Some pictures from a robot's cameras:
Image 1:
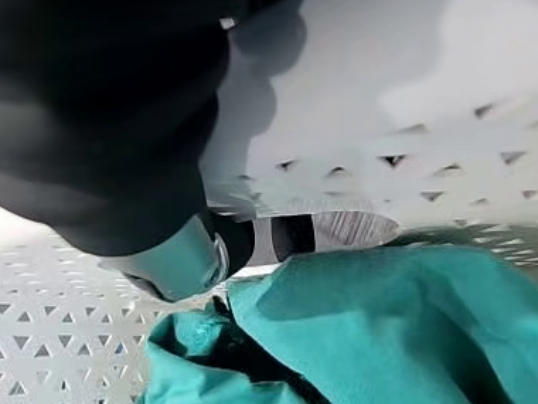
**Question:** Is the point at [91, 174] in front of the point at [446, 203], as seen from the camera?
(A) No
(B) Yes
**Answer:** (B) Yes

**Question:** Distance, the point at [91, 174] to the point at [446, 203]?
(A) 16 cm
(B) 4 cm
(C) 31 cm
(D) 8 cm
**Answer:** (D) 8 cm

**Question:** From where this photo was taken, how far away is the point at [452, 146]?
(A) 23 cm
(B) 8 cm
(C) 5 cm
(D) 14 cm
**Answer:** (B) 8 cm

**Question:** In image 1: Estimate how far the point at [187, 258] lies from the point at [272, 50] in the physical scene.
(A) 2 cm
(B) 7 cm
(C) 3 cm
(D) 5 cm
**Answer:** (D) 5 cm

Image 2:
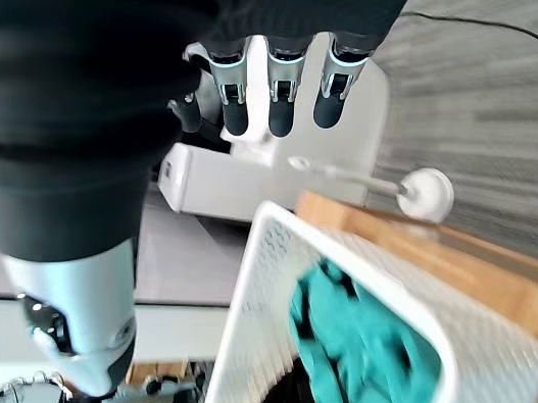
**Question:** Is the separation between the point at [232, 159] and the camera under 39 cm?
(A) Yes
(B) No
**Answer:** (B) No

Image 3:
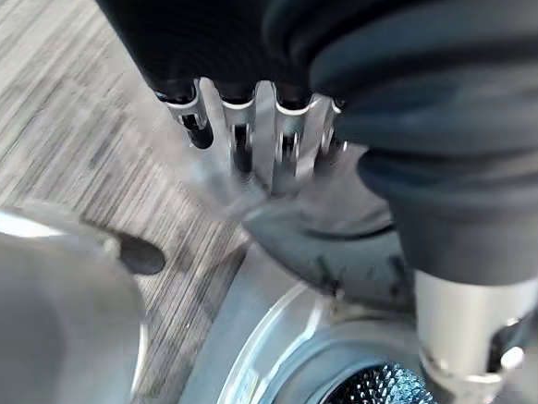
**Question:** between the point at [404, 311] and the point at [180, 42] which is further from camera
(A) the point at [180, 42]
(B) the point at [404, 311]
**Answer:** (B) the point at [404, 311]

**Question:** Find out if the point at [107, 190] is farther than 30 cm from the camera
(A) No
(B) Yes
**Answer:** (B) Yes

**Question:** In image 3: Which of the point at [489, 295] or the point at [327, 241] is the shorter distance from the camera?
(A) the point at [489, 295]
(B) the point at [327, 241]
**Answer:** (A) the point at [489, 295]

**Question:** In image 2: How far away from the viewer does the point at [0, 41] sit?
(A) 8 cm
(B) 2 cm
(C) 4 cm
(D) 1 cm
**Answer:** (C) 4 cm

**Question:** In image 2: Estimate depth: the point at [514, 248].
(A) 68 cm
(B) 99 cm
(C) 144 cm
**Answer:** (A) 68 cm

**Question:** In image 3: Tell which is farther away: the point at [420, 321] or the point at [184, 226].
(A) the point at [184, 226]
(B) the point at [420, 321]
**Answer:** (A) the point at [184, 226]

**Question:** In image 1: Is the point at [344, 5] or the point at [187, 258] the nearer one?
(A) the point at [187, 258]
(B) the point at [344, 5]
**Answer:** (B) the point at [344, 5]

